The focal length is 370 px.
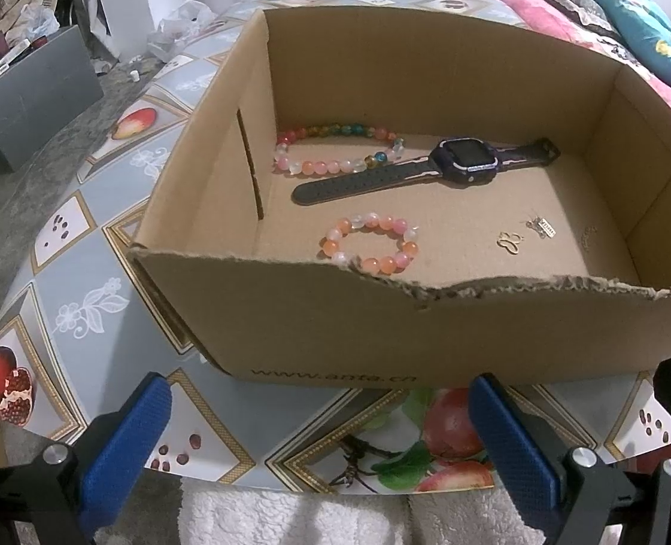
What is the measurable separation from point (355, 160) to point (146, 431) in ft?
0.80

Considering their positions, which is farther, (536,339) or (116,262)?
(116,262)

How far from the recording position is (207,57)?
0.40 m

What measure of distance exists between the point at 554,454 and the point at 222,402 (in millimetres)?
160

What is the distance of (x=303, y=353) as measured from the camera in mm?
145

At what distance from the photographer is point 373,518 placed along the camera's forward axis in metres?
0.16

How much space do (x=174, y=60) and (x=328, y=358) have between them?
0.47 metres

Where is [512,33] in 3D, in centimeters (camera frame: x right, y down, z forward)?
(13.6, -18.0, 21.2)

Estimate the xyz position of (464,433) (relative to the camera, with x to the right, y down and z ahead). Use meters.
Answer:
(0.068, 0.083, 0.170)

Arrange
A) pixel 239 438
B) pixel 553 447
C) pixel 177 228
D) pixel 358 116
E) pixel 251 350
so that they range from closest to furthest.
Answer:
pixel 553 447 < pixel 177 228 < pixel 251 350 < pixel 239 438 < pixel 358 116

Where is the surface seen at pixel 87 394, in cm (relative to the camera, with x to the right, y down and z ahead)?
(-14.7, 7.3, 17.5)

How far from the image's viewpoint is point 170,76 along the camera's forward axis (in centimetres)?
37.7

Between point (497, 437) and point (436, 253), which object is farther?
point (436, 253)

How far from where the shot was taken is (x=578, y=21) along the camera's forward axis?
52.1 centimetres

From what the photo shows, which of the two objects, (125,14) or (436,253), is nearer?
(436,253)

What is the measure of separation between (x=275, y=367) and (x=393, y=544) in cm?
12.3

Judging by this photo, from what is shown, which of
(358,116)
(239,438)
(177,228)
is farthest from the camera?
(358,116)

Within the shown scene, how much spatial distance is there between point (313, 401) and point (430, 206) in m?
0.16

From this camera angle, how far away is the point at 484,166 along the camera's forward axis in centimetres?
26.1

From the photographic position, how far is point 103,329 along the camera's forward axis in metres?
0.20

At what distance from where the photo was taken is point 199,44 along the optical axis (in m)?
0.43

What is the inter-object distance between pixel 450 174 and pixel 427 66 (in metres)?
0.09

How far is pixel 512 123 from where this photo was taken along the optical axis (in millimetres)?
280
